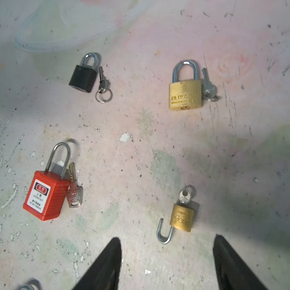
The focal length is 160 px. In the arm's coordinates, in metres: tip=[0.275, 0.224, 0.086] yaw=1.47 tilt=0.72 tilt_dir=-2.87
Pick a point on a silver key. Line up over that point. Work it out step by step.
Silver key: at (185, 195)
Where the gripper would land: (184, 222)
Gap right in the image ≈ 0.001 m
Gap up in the image ≈ 0.023 m
Image right, in the arm's axes = (cos(yaw), sin(yaw)) = (cos(1.47), sin(1.47)) = (0.101, 0.995)
Image up, in the arm's axes = (-sin(yaw), cos(yaw)) = (-0.995, 0.101)
Move = gap right × image right + gap up × image up = 0.001 × (0.101, 0.995) + 0.023 × (-0.995, 0.101) = (-0.023, 0.003) m
Goal = tip + move = (0.275, 0.224) + (-0.023, 0.003) = (0.252, 0.227) m
Length of the move = √((-0.023)² + 0.003²) = 0.023 m
Lined up before the move (within 0.02 m)? 0.023 ≥ 0.02, so no
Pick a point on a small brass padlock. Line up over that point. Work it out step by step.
Small brass padlock: at (182, 217)
Where the gripper would land: (184, 222)
Gap right in the image ≈ -0.001 m
Gap up in the image ≈ 0.005 m
Image right, in the arm's axes = (cos(yaw), sin(yaw)) = (cos(1.47), sin(1.47)) = (0.101, 0.995)
Image up, in the arm's axes = (-sin(yaw), cos(yaw)) = (-0.995, 0.101)
Move = gap right × image right + gap up × image up = -0.001 × (0.101, 0.995) + 0.005 × (-0.995, 0.101) = (-0.005, 0.000) m
Goal = tip + move = (0.275, 0.224) + (-0.005, 0.000) = (0.270, 0.224) m
Length of the move = √((-0.005)² + 0.000²) = 0.005 m
Lined up before the move (within 0.02 m)? 0.005 < 0.02, so yes
